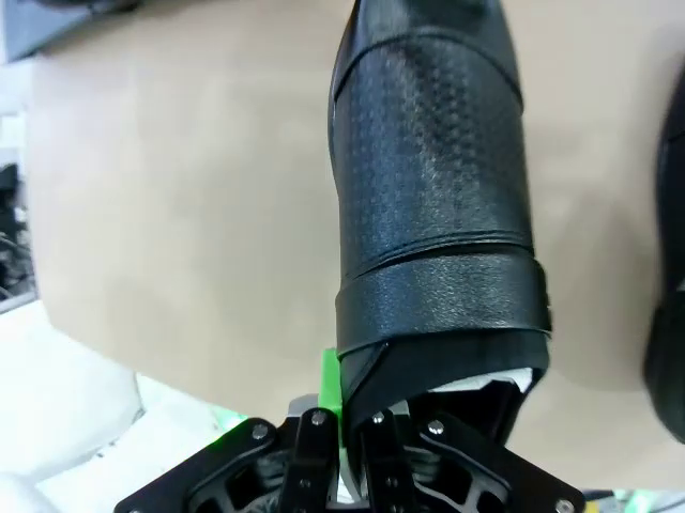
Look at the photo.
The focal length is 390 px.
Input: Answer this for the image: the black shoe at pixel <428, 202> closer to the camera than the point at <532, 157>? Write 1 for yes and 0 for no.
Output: 1
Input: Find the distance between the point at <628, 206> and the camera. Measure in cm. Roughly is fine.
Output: I'd estimate 21 centimeters.
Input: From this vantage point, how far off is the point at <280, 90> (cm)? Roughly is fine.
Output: Estimated at 27 centimeters.
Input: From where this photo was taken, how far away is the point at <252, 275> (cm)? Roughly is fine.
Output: 32 centimeters from the camera.
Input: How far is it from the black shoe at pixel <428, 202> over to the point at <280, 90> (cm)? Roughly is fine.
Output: They're about 21 centimeters apart.
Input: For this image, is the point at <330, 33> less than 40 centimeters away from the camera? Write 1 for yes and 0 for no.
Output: 1
